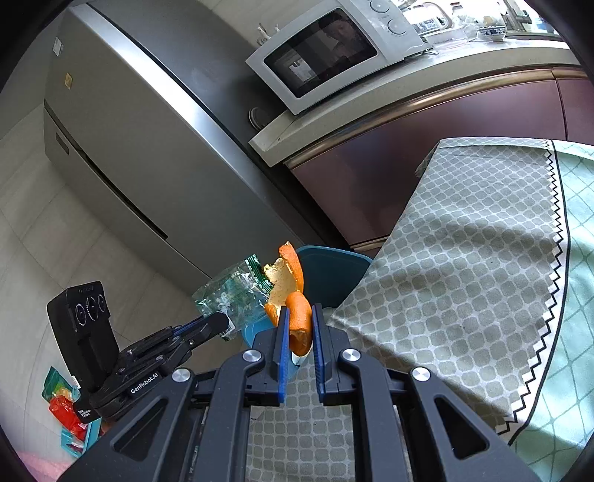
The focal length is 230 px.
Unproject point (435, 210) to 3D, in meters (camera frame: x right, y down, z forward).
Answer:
(0.127, -0.043, 0.182)

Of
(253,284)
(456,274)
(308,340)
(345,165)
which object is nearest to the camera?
(308,340)

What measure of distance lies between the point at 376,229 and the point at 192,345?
54.9 cm

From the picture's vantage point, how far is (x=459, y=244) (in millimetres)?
147

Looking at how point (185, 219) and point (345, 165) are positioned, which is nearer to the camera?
point (345, 165)

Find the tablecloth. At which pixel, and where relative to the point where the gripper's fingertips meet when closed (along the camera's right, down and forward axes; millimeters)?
[483,230], offset (144, -57, 6)

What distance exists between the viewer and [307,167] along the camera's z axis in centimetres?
50.9

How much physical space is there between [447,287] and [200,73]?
0.69 m

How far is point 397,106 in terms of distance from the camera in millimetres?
334

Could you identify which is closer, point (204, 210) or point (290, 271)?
point (290, 271)

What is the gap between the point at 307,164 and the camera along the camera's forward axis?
0.50 metres

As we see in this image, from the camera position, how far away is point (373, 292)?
0.577ft

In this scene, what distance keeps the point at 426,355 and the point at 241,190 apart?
0.49 metres

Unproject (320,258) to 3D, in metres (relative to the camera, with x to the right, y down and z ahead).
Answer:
(0.035, 0.003, 0.369)

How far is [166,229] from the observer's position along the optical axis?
716mm

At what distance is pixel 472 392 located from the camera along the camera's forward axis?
0.262 ft

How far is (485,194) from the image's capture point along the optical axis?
0.492 ft

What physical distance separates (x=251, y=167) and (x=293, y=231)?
187mm

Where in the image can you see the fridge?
(123, 122)
